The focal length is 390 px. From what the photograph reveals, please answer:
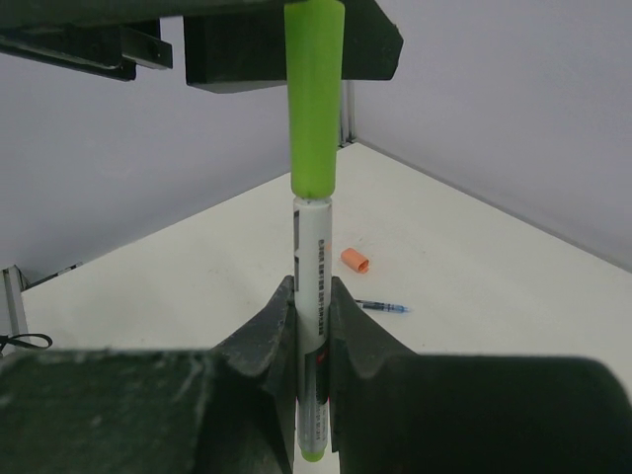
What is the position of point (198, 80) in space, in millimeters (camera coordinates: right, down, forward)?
(-42, -57, 136)

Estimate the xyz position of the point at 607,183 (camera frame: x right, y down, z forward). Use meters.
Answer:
(0.404, -0.079, 0.529)

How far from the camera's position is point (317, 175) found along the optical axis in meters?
0.089

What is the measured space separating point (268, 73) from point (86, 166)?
2.073 ft

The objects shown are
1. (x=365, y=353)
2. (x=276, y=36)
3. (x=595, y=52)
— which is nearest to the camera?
(x=365, y=353)

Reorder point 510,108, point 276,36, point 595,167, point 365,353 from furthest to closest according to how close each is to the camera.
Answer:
point 510,108, point 595,167, point 276,36, point 365,353

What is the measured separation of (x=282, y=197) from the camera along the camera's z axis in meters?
0.735

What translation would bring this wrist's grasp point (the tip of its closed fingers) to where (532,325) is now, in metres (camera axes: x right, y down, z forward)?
(0.271, 0.090, 0.327)

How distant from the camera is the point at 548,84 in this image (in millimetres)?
535

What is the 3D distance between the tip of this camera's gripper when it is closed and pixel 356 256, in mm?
425

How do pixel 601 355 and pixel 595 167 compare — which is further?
pixel 595 167

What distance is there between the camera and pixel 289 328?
9.6 centimetres

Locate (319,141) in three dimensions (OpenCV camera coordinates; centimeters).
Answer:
(0.0, -2.2, 8.6)

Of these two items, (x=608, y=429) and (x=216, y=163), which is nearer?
(x=608, y=429)

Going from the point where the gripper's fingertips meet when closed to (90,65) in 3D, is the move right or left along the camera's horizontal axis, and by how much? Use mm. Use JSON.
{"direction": "left", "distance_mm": 69}

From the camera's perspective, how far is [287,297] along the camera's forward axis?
117 millimetres

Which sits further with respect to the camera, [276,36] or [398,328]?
[398,328]

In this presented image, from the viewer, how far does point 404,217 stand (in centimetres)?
66.2

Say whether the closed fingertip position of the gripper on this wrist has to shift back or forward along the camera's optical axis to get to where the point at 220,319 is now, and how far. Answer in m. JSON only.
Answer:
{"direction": "forward", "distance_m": 0.371}

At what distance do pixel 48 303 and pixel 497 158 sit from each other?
0.748m

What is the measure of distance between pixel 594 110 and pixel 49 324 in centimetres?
80.0

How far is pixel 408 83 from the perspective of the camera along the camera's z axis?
2.402ft

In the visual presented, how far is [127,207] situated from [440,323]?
0.578 meters

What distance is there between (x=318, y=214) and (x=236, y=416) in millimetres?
56

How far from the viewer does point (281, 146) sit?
850 millimetres

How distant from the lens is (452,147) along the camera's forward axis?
2.343ft

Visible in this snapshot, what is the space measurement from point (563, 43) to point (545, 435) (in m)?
0.622
